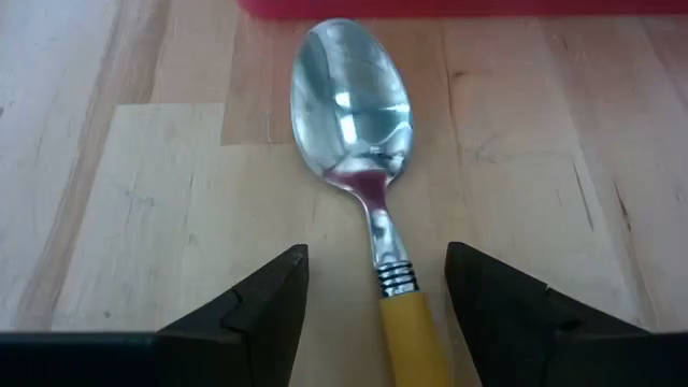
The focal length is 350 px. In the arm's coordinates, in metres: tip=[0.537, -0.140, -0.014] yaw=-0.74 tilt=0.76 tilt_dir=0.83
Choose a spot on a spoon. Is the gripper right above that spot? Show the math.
Spoon: pixel (353, 102)
Spot straight below the gripper: (379, 257)
Gap right in the image ≈ -0.009 m
Gap up in the image ≈ 0.046 m
Image right, in the arm's axes = (cos(yaw), sin(yaw)) = (cos(-0.74), sin(-0.74)) = (0.738, -0.674)
Image up, in the arm's axes = (-sin(yaw), cos(yaw)) = (0.674, 0.738)
Move = gap right × image right + gap up × image up = -0.009 × (0.738, -0.674) + 0.046 × (0.674, 0.738) = (0.024, 0.040) m
Target = tip + move = (0.537, -0.140) + (0.024, 0.040) = (0.561, -0.100) m
Distance to move = √(0.024² + 0.040²) = 0.047 m
Lined up (within 0.02 m)? 0.047 ≥ 0.02, so no
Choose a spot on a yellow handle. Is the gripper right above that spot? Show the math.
Yellow handle: pixel (409, 335)
Spot straight below the gripper: (379, 257)
Gap right in the image ≈ 0.005 m
Gap up in the image ≈ -0.024 m
Image right, in the arm's axes = (cos(yaw), sin(yaw)) = (cos(-0.74), sin(-0.74)) = (0.738, -0.674)
Image up, in the arm's axes = (-sin(yaw), cos(yaw)) = (0.674, 0.738)
Move = gap right × image right + gap up × image up = 0.005 × (0.738, -0.674) + (-0.024) × (0.674, 0.738) = (-0.012, -0.021) m
Target = tip + move = (0.537, -0.140) + (-0.012, -0.021) = (0.525, -0.161) m
Distance to move = √((-0.012)² + (-0.021)²) = 0.024 m
Lined up (within 0.02 m)? 0.024 ≥ 0.02, so no
